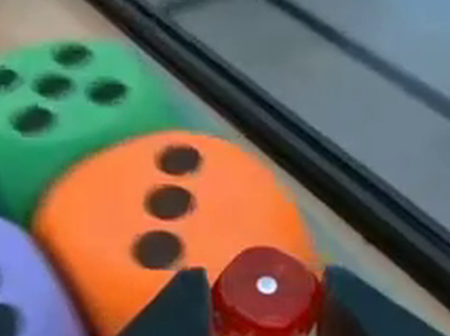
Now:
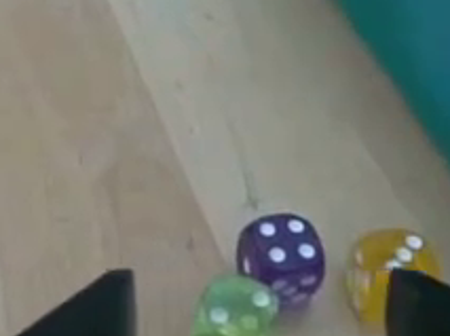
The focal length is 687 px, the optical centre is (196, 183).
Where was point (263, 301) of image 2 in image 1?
out of view
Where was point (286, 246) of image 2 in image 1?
out of view
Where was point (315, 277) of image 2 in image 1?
out of view
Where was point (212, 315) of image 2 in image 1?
out of view
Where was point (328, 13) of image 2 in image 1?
out of view
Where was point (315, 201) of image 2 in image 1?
out of view
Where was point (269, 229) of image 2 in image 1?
out of view
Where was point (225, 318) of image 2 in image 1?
out of view
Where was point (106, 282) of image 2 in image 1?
on the gripper
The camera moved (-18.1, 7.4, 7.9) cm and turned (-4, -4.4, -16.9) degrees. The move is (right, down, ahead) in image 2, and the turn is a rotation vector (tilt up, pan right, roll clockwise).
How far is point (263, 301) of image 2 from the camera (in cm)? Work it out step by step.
Same point in image 1: out of view, so can't triangulate
Depth ≈ 12.1 cm
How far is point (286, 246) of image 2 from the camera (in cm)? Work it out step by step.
Same point in image 1: out of view, so can't triangulate
Depth ≈ 12.9 cm
